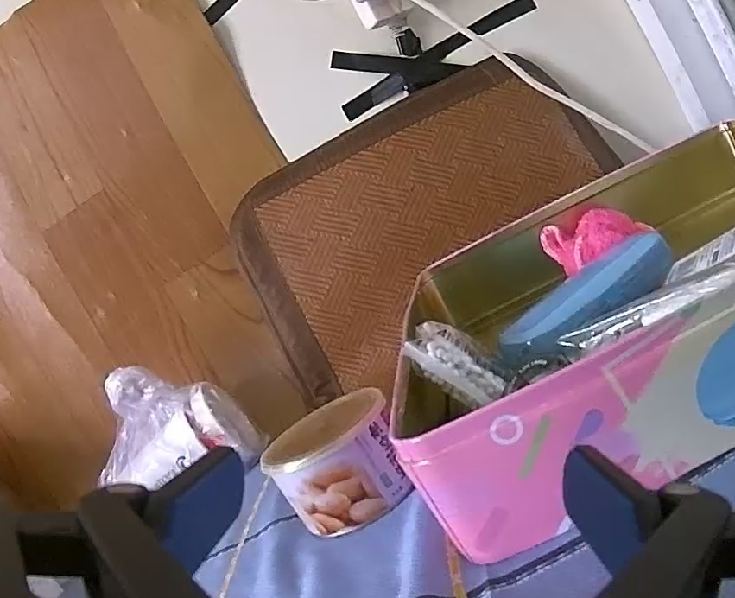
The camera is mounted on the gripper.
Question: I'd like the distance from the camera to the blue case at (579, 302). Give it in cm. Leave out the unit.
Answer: 37.8

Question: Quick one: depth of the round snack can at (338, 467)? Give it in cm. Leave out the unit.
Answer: 34.1

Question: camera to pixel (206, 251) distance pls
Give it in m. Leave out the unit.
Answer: 0.625

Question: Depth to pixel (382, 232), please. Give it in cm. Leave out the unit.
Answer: 58.4

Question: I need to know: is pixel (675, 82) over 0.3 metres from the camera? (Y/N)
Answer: Y

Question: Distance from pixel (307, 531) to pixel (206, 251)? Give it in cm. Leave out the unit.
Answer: 33.6

